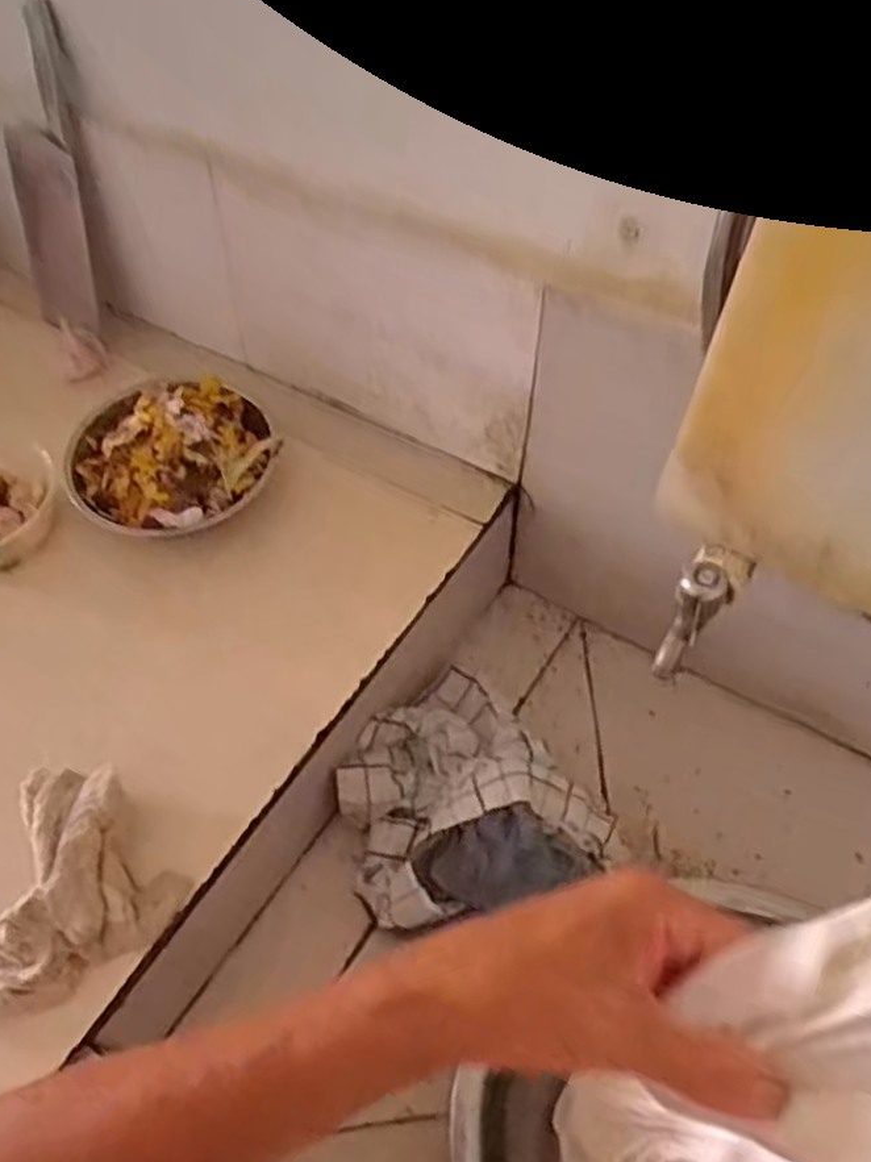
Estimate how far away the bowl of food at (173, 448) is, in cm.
82.4
